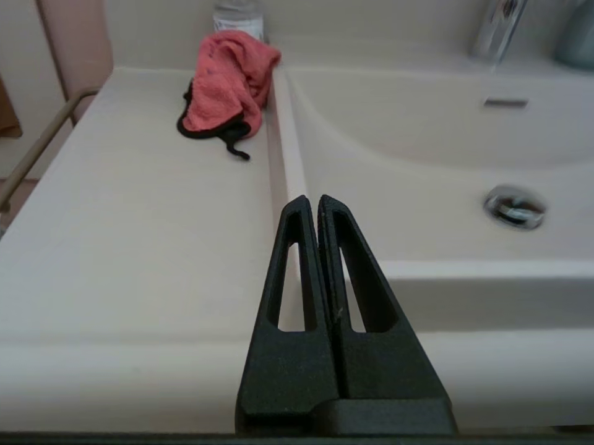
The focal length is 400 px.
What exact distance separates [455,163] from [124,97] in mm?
451

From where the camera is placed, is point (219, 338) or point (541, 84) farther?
point (541, 84)

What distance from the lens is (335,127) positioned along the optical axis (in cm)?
52.5

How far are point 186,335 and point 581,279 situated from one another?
0.250 m

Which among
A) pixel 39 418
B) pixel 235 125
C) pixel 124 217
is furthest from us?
pixel 235 125

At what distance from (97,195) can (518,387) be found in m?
0.361

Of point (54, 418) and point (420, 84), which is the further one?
point (420, 84)

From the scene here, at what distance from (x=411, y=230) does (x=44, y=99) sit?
57.2 cm

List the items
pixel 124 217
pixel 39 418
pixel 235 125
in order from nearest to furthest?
1. pixel 39 418
2. pixel 124 217
3. pixel 235 125

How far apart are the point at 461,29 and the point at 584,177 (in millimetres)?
270

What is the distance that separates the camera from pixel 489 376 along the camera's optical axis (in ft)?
0.851

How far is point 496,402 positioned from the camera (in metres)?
0.264

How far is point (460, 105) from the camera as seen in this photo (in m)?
0.528

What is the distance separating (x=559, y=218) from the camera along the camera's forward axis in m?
0.491

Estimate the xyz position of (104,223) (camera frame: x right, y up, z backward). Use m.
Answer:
(-0.161, -0.001, -0.324)

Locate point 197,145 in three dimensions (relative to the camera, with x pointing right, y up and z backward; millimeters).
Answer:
(-110, 85, -437)

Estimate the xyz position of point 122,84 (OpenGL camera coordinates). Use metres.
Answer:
(-0.240, 0.189, -0.535)

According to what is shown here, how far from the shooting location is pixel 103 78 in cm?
59.9

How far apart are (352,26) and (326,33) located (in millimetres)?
39

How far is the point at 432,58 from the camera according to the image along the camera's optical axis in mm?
560

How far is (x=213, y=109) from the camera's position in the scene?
455 mm

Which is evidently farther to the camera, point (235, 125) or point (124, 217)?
point (235, 125)

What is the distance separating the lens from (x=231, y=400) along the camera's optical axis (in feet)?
0.778
